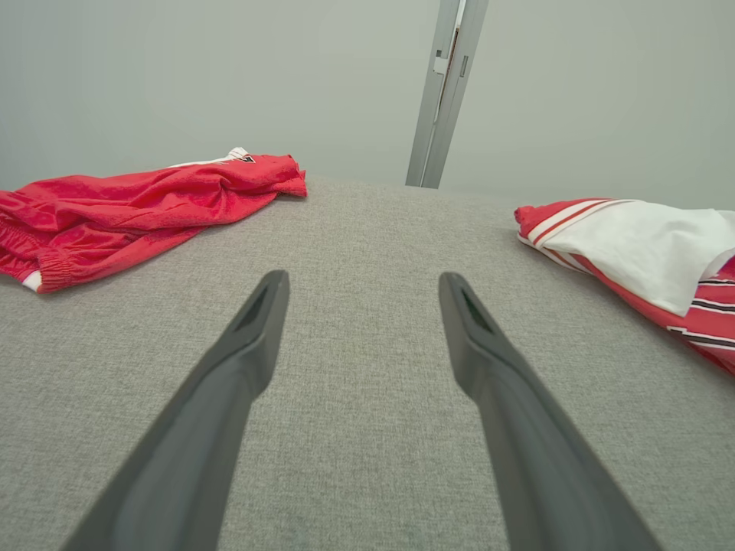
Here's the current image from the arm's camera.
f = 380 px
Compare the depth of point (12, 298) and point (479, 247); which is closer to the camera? Point (12, 298).
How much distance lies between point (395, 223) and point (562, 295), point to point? About 15.8 centimeters.
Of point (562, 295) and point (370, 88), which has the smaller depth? Point (562, 295).
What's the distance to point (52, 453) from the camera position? About 16.3 centimeters.
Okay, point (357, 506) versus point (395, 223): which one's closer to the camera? Point (357, 506).
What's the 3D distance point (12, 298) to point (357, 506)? About 25.7 centimeters.
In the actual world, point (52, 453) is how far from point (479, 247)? About 32.8 centimeters.
